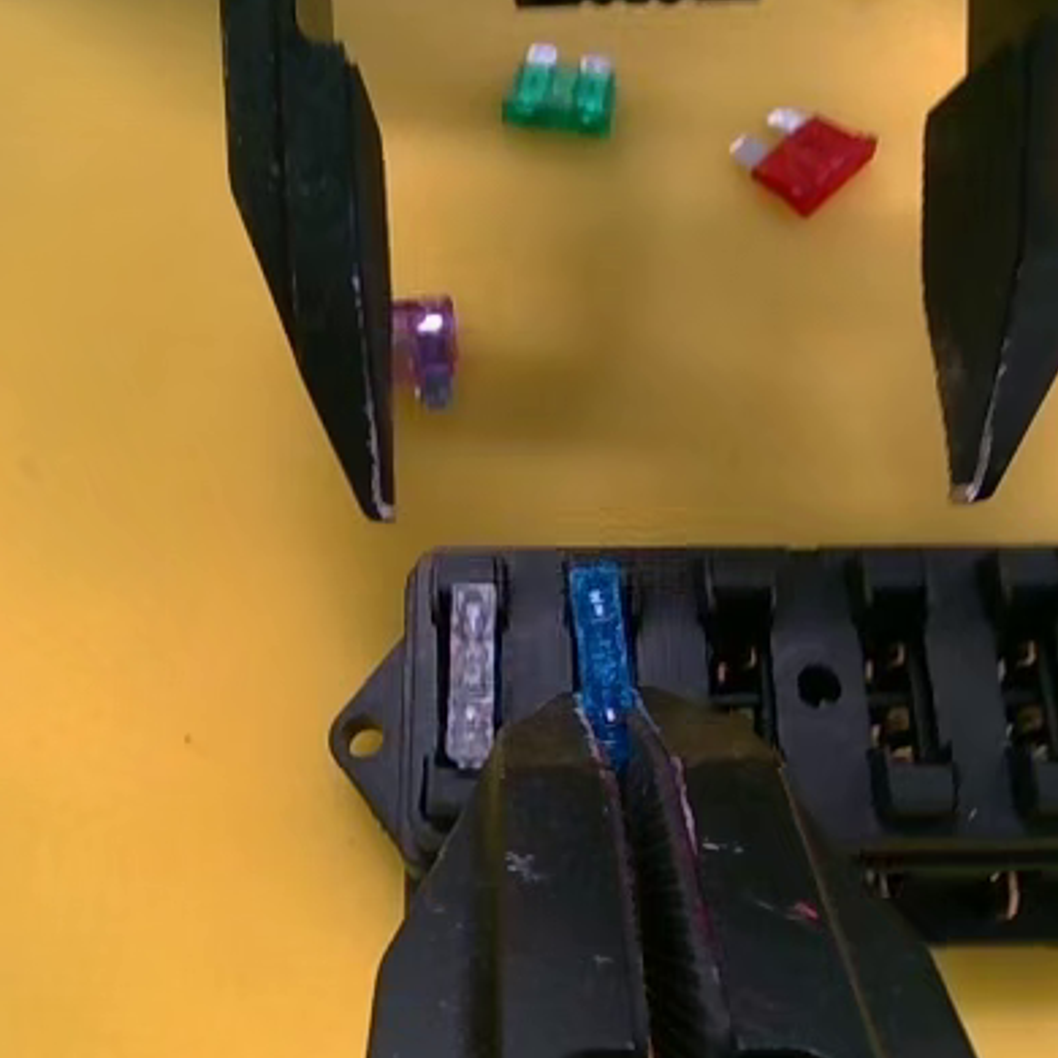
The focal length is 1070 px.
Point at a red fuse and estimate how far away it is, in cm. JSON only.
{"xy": [809, 164], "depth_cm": 17.1}
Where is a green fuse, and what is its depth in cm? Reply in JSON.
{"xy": [565, 90], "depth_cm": 17.6}
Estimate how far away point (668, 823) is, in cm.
7.2
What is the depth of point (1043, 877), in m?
0.116
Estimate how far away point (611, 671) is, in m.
0.104
